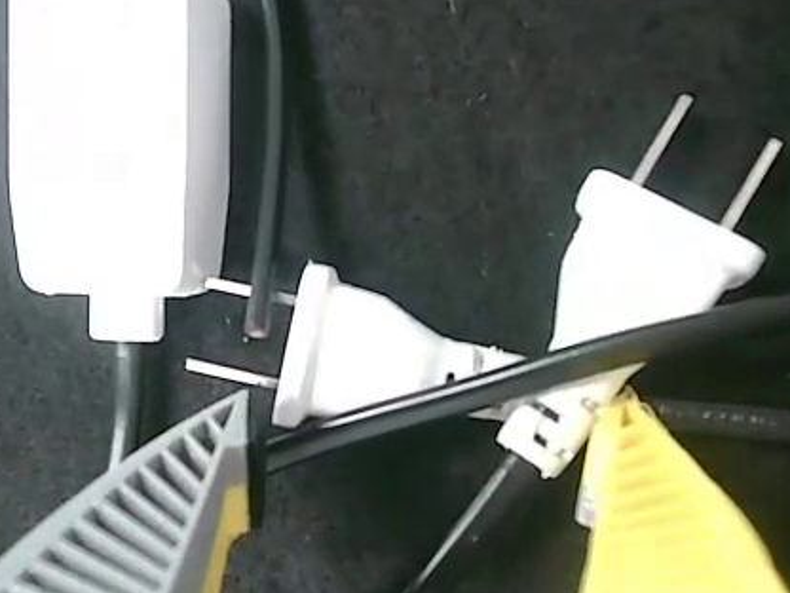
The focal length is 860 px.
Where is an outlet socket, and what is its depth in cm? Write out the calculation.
Location: (118, 126)
Edge pixels: (8, 148), (228, 148)
Size in pixels = 228 − 8 = 220 px
Real size ≈ 3.3 cm
Depth = focal length × real size ÷ size in pixels = 860 × 3.3 ÷ 220 = 12.9 cm
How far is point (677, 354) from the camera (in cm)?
11.0
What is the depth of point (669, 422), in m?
0.12
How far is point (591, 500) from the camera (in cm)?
10.8
